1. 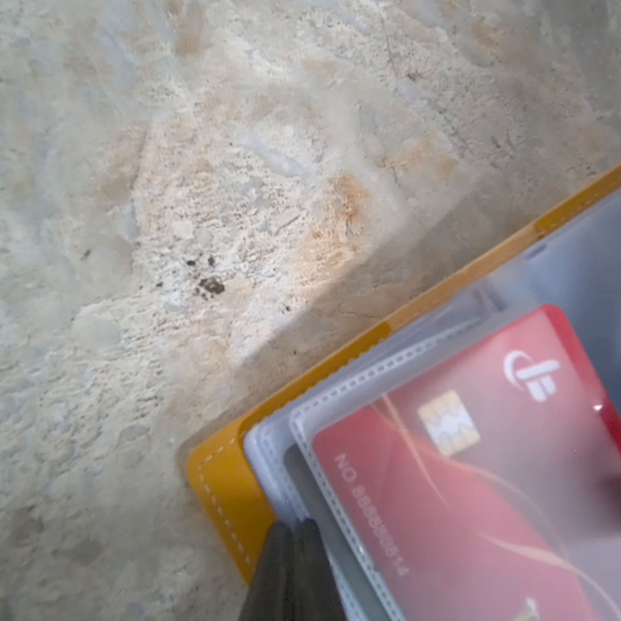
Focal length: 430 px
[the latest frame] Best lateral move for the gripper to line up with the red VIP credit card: right.
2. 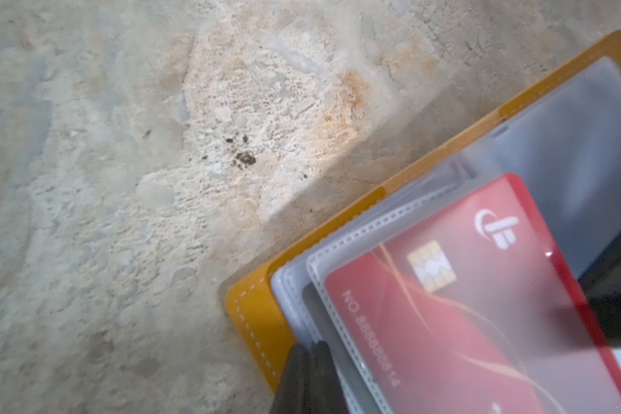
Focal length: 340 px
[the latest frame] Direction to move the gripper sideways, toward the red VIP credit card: right.
